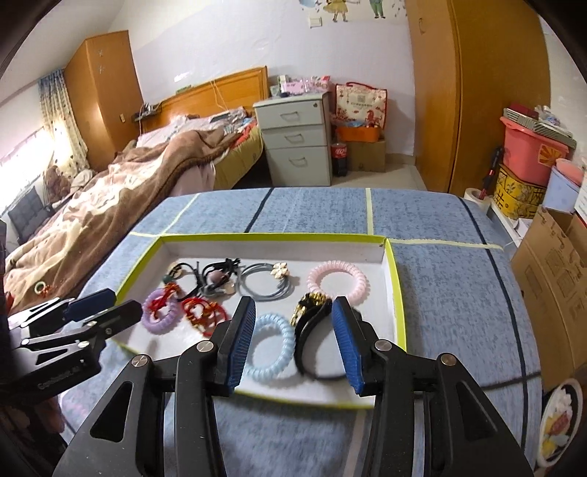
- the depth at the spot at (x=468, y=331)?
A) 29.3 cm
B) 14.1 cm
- B
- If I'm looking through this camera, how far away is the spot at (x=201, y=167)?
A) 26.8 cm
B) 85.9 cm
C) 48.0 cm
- B
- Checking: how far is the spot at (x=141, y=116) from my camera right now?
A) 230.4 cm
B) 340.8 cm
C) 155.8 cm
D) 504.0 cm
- C
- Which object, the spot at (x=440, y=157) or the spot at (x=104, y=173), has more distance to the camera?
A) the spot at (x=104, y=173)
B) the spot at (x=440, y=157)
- A
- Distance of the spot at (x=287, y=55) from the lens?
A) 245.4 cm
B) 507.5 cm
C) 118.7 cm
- C
